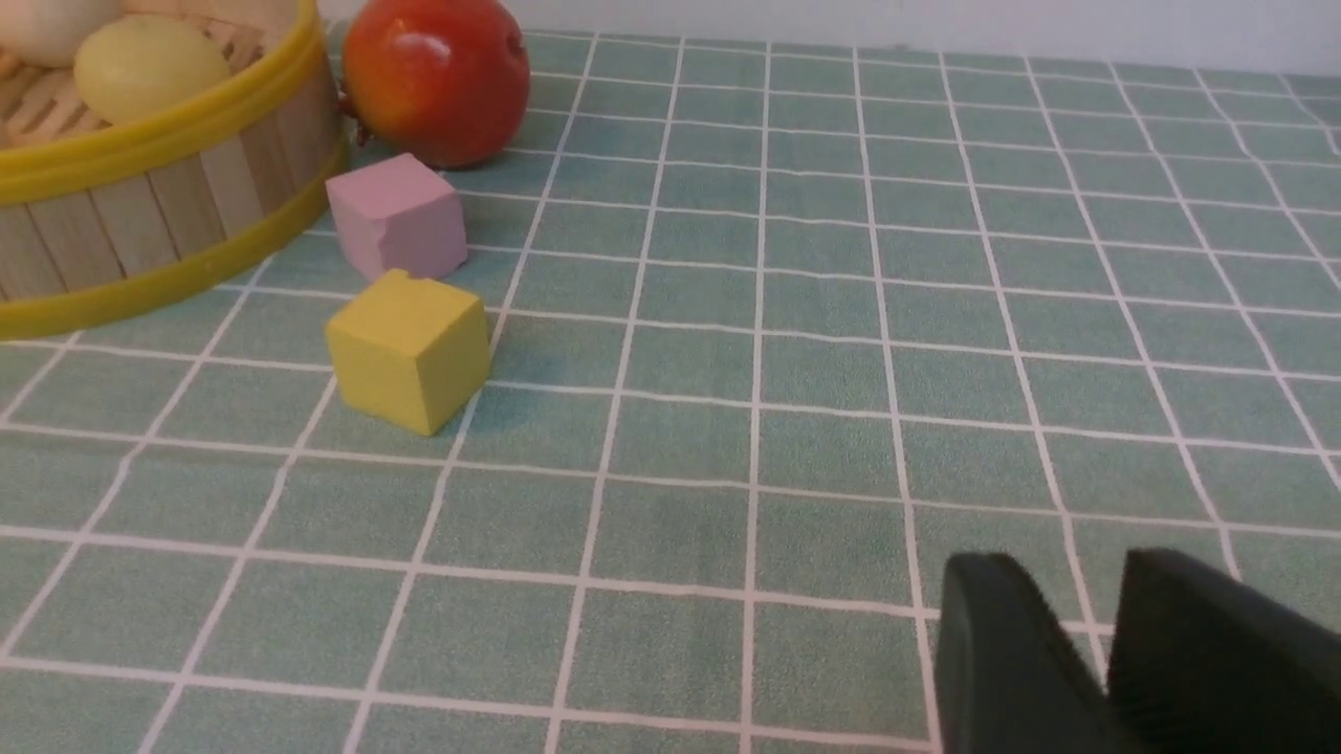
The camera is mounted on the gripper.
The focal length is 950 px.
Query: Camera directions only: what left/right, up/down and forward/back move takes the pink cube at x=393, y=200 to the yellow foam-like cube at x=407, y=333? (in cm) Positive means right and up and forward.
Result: (+2.1, -5.2, -5.4)
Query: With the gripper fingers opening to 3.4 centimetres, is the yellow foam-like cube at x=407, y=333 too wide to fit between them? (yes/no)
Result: yes
